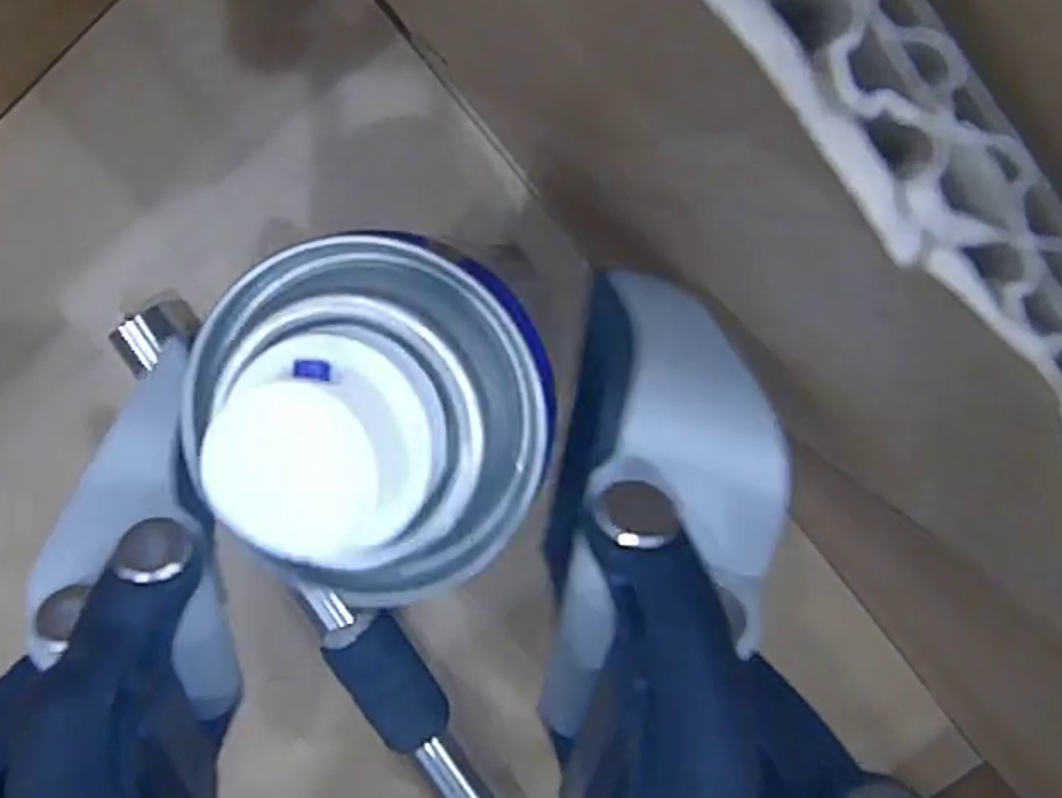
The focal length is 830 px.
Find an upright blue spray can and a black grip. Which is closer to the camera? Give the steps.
Upright blue spray can: pixel (378, 357), depth ≈ 9.3 cm
Black grip: pixel (395, 682), depth ≈ 19.1 cm
Comparison: 9.3 < 19.1
Closer: upright blue spray can
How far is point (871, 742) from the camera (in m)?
0.22
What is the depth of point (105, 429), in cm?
20.6
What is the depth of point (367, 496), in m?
0.09
